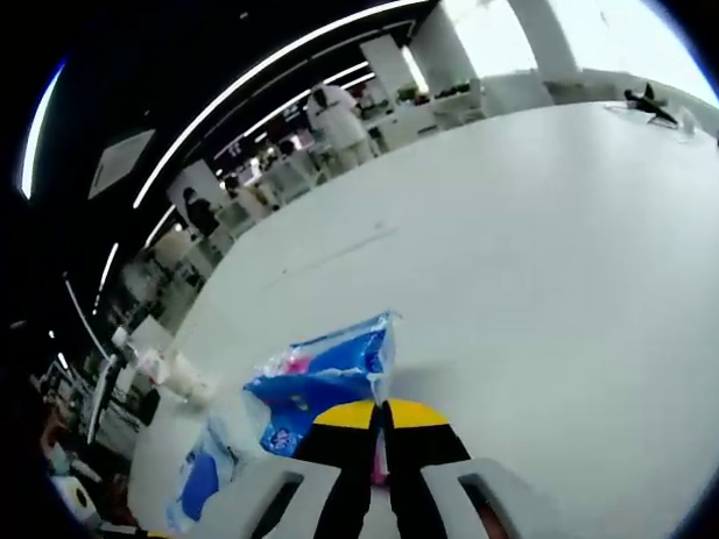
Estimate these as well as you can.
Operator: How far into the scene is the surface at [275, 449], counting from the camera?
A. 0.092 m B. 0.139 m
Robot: B. 0.139 m
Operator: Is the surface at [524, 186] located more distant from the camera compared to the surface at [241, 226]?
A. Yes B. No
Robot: B. No
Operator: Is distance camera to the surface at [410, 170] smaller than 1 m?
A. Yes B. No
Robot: A. Yes
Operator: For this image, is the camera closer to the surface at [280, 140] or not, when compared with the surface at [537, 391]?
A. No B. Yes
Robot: A. No
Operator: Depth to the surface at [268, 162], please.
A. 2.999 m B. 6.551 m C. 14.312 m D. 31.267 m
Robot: A. 2.999 m
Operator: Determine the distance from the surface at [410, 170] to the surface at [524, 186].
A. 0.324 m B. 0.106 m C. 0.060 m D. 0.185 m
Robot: A. 0.324 m
